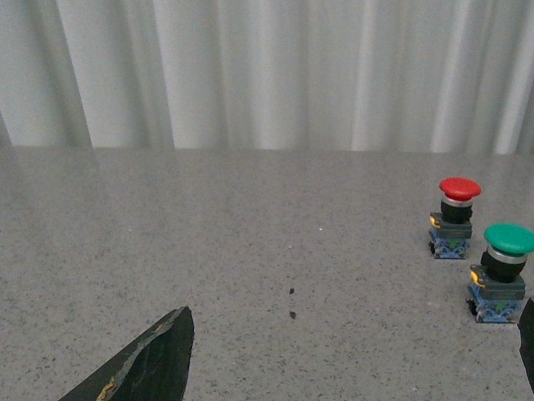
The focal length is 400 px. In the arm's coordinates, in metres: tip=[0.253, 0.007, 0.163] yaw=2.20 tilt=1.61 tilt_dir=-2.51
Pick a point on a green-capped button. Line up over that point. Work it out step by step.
Green-capped button: at (502, 272)
Going straight down, the gripper lands: below the image
Offset right in the image ≈ 0.137 m
Offset up in the image ≈ 0.169 m
Image right, in the arm's axes = (cos(yaw), sin(yaw)) = (cos(2.20), sin(2.20)) = (-0.589, 0.808)
Image up, in the arm's axes = (-sin(yaw), cos(yaw)) = (-0.808, -0.589)
Move = offset right * image right + offset up * image up = 0.137 * (-0.589, 0.808) + 0.169 * (-0.808, -0.589) = (-0.217, 0.011) m
Goal = tip + move = (0.253, 0.007) + (-0.217, 0.011) = (0.036, 0.018) m
Distance to move = sqrt((-0.217)^2 + 0.011^2) = 0.217 m
Lined up before moving (within 0.02 m)? 0.217 >= 0.02, so no
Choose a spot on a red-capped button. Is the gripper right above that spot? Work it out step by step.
Red-capped button: at (455, 217)
Going straight down, the gripper lands: below the image
Offset right in the image ≈ 0.131 m
Offset up in the image ≈ 0.265 m
Image right, in the arm's axes = (cos(yaw), sin(yaw)) = (cos(2.20), sin(2.20)) = (-0.589, 0.808)
Image up, in the arm's axes = (-sin(yaw), cos(yaw)) = (-0.808, -0.589)
Move = offset right * image right + offset up * image up = 0.131 * (-0.589, 0.808) + 0.265 * (-0.808, -0.589) = (-0.291, -0.050) m
Goal = tip + move = (0.253, 0.007) + (-0.291, -0.050) = (-0.038, -0.043) m
Distance to move = sqrt((-0.291)^2 + (-0.050)^2) = 0.295 m
Lined up (within 0.02 m)? 0.295 >= 0.02, so no
